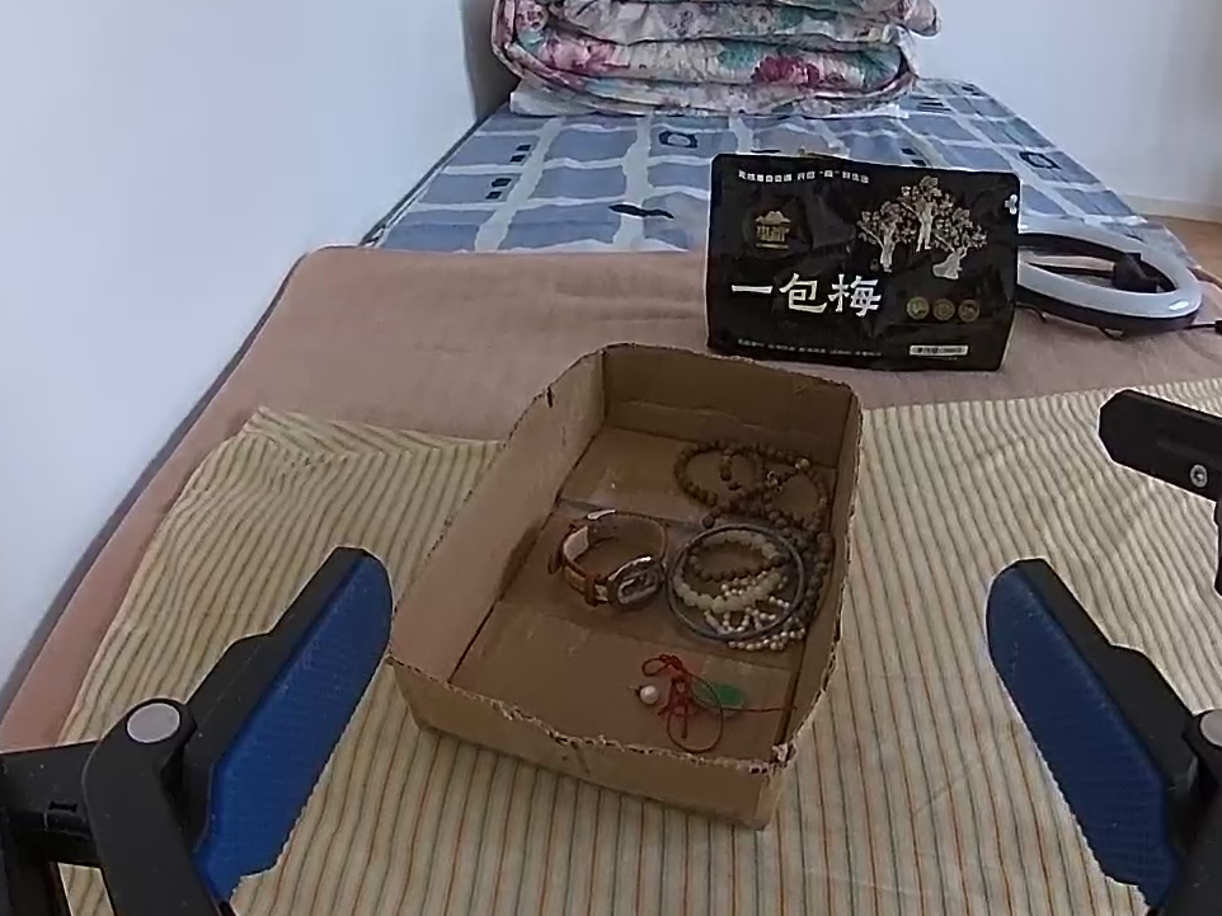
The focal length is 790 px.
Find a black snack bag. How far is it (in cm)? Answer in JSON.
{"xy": [863, 276], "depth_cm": 57.0}
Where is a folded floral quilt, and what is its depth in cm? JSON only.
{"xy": [710, 15], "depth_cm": 121.1}
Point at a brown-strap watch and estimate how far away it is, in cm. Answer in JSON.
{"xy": [609, 567], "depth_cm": 40.0}
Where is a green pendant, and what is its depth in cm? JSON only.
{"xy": [728, 699], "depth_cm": 32.6}
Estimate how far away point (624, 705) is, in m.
0.327
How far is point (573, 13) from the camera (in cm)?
118.5
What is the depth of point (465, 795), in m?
0.285
